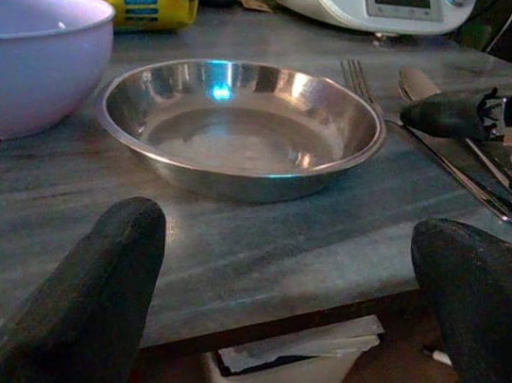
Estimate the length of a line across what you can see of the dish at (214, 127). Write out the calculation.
Real size ≈ 13.9 cm
Edge pixels: (95, 112), (377, 149)
Size in the image = √((377 - 95)² + (149 - 112)²) = 284 px
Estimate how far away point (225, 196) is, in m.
0.18
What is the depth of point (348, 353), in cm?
71.1
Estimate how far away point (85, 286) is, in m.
0.06
